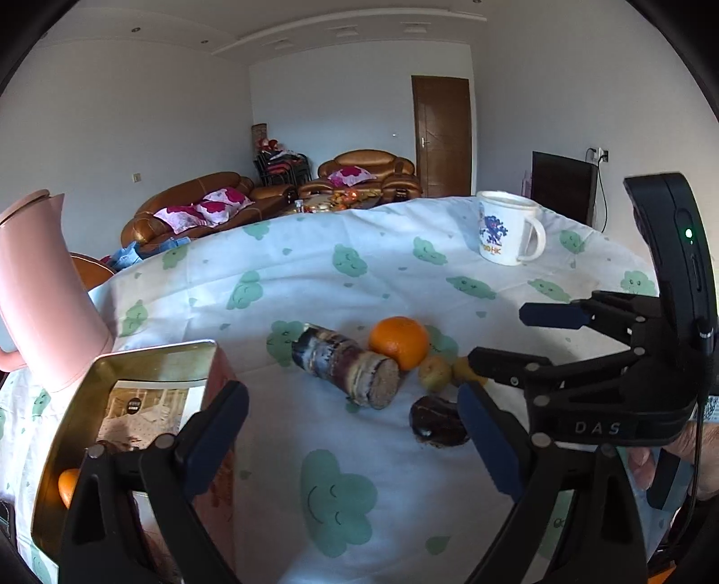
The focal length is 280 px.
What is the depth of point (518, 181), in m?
2.291
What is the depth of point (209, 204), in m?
2.291
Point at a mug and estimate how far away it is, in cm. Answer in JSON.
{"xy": [508, 218], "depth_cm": 31.6}
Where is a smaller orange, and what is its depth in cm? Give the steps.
Pixel: (400, 339)
Edges: (376, 324), (425, 356)
Span in the image = sqrt((425 - 376)^2 + (356 - 324)^2) = 59 px
True span: about 4.5 cm
Depth = focal length * true span / span in the image = 280 * 4.5 / 59 = 21.4 cm
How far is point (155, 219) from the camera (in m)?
1.866
